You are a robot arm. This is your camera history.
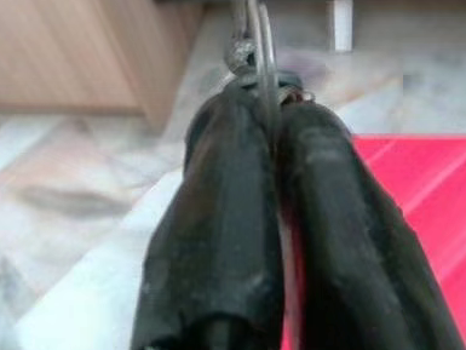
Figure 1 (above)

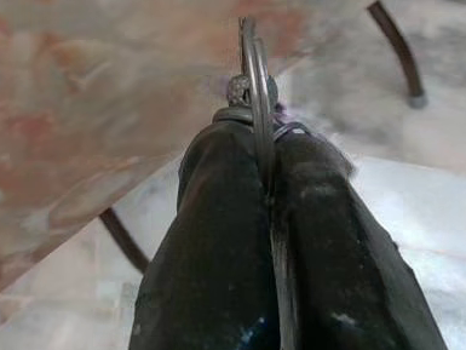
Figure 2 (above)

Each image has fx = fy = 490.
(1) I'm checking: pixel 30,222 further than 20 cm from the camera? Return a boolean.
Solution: true
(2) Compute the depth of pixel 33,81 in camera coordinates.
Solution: Roughly 36.5 cm from the viewpoint.
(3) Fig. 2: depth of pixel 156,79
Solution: Its depth is about 43.9 cm.
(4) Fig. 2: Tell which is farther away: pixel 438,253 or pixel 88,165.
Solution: pixel 438,253
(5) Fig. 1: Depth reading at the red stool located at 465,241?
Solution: The red stool located at 465,241 sits about 35.1 cm away.
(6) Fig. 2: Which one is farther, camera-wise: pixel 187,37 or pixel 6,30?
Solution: I think pixel 187,37.
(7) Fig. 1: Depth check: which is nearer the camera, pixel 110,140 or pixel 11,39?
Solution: Pixel 11,39 is in front.
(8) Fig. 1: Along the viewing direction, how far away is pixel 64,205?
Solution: That's 99.4 cm.
